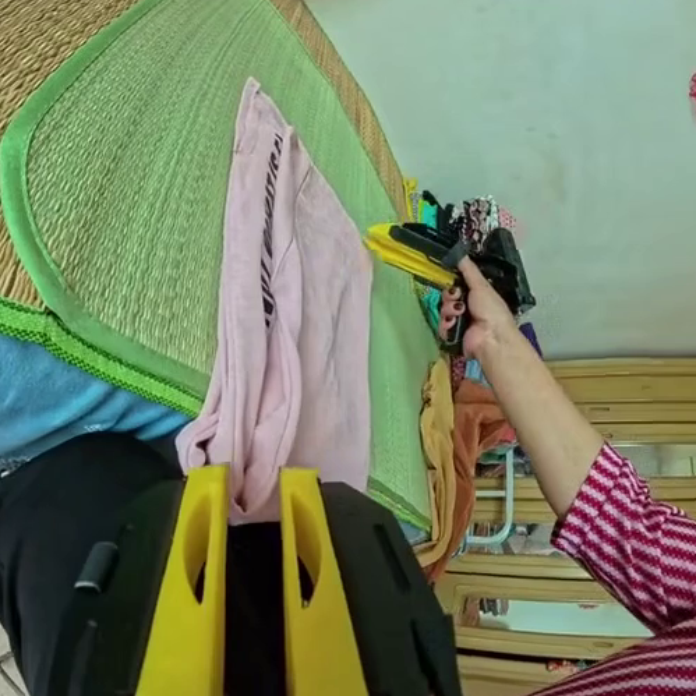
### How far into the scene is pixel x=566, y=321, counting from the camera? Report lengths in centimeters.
About 180.2 cm from the camera.

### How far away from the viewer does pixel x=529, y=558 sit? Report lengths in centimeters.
Close to 164.1 cm.

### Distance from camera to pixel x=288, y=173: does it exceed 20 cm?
Yes.

